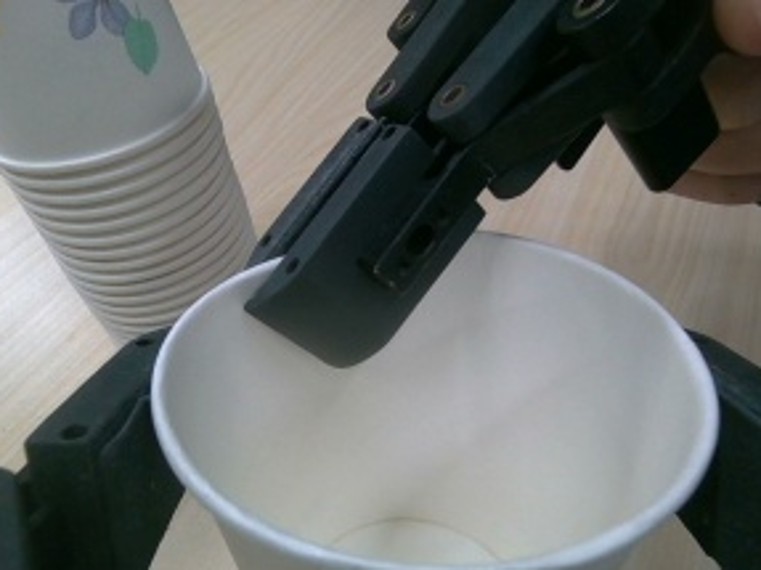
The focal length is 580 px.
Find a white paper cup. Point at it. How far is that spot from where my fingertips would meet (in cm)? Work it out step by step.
Where the fingertips would meet: pixel (407, 356), depth ≈ 11.4 cm
White paper cup: pixel (433, 483), depth ≈ 12.6 cm
Forward = object depth - fingertip depth = 12.6 - 11.4 = 1.2 cm
Right of the fingertips ≈ 0.7 cm
Down from the fingertips ≈ 2.9 cm
Total distance = √(forward² + right² + down²) = √(1.2² + 0.7² + 2.9²) = 3.2 cm
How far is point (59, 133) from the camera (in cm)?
15.8
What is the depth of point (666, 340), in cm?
7.6
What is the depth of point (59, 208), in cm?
17.5
